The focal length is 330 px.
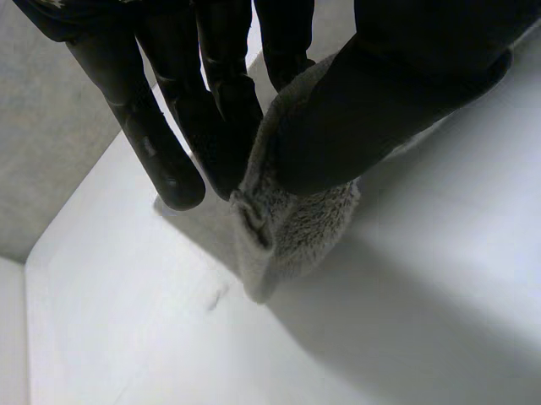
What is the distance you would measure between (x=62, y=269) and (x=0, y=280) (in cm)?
14.2

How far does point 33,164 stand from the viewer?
652 millimetres

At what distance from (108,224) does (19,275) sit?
10.45 inches

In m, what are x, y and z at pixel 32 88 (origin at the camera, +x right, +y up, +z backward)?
(-0.445, 0.219, -0.612)

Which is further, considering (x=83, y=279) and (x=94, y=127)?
(x=94, y=127)

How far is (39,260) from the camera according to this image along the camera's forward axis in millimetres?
631

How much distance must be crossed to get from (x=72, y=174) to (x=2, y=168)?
11.6cm

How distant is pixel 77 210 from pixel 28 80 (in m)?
0.253

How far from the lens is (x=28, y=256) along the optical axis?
0.690 meters

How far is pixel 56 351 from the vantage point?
0.433 meters

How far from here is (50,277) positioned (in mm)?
565

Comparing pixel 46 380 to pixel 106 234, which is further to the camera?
pixel 106 234

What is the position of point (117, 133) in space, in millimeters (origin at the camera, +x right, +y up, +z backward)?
(-335, 156, -718)

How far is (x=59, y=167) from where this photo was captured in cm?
67.9

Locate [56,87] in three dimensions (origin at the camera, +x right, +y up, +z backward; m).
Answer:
(-0.413, 0.227, -0.632)

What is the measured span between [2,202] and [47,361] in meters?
0.378

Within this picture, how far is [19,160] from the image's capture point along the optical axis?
2.091 ft

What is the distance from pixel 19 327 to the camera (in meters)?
0.512

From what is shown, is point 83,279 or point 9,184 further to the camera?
point 9,184

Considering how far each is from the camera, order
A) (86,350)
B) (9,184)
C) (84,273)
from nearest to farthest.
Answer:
(86,350) → (84,273) → (9,184)

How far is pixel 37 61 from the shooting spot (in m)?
0.603

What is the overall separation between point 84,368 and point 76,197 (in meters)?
0.409

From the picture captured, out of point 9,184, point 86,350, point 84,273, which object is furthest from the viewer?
point 9,184
